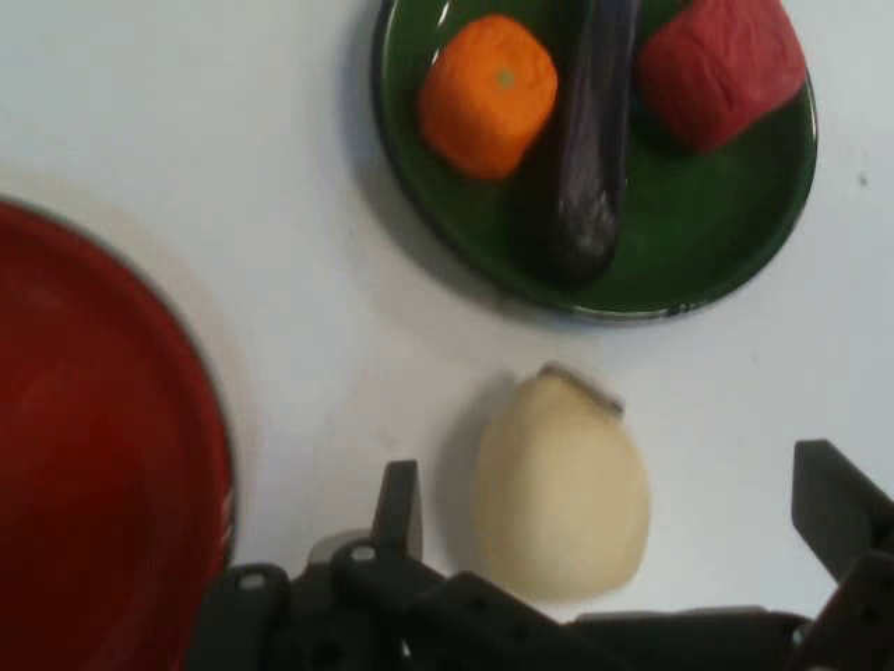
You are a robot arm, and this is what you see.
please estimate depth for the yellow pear In this image, the depth of the yellow pear is roughly 325 millimeters.
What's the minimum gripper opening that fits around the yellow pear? The breadth of the yellow pear is about 71 millimeters.
